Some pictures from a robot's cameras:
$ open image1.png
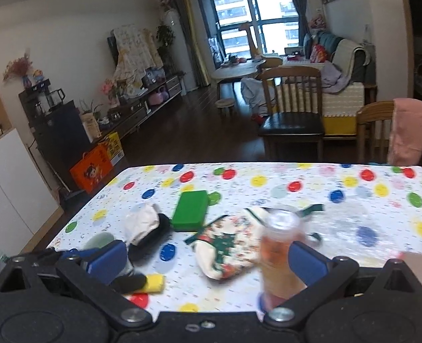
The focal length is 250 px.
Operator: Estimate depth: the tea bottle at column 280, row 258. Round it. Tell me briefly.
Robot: Its depth is about 25 cm.
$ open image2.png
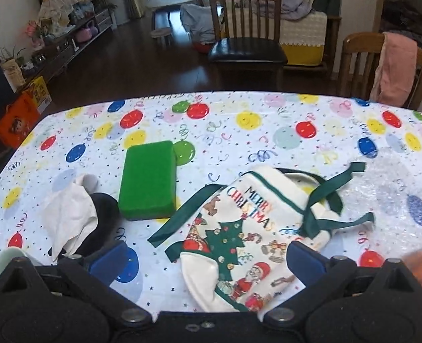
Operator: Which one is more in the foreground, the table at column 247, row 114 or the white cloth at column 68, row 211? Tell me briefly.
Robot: Pretty sure it's the white cloth.
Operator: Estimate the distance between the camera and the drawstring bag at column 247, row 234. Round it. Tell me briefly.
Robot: 26 cm from the camera.
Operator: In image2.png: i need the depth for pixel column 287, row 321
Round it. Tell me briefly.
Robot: The camera is 6 cm from pixel column 287, row 321.
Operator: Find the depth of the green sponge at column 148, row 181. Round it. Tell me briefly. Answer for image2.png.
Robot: 30 cm from the camera.
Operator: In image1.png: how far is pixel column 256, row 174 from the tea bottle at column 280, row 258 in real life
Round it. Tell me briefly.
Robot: ~40 cm
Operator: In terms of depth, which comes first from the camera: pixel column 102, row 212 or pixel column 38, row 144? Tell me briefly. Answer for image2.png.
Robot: Pixel column 102, row 212 is the nearer one.
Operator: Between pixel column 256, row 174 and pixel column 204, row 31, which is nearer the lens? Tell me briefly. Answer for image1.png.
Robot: Pixel column 256, row 174 is closest.
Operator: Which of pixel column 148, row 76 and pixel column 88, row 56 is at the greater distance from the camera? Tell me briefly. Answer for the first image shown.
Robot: Pixel column 148, row 76 is the more distant one.
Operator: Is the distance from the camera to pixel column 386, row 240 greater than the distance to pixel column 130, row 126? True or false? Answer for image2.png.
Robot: False.
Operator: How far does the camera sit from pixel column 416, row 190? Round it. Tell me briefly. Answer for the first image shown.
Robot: Roughly 43 cm.
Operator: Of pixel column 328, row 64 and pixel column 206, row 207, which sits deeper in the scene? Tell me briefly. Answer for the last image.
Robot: My answer is pixel column 328, row 64.
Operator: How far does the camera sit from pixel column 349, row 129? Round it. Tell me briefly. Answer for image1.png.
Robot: The depth is 171 cm.
